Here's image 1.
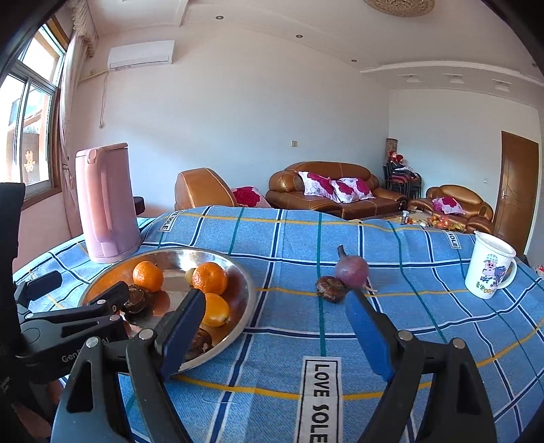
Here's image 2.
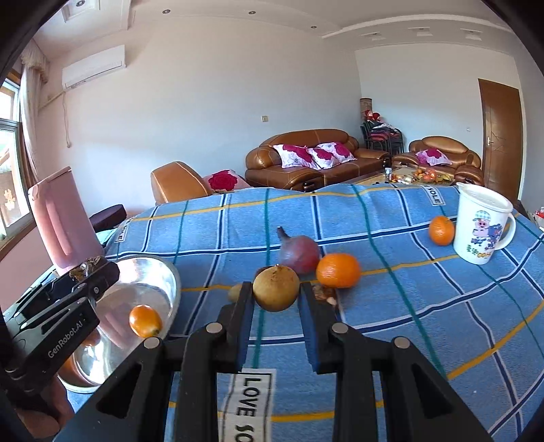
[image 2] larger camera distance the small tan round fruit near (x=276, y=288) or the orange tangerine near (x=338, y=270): orange tangerine
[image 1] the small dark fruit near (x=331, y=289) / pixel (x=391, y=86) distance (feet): 16
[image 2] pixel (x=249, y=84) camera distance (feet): 7
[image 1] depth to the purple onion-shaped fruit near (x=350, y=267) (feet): 1
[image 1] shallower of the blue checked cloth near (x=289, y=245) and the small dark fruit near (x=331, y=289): small dark fruit
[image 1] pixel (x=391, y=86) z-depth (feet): 10
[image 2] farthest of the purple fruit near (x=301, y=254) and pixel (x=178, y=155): pixel (x=178, y=155)
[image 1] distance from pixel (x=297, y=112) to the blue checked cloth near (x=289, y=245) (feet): 10
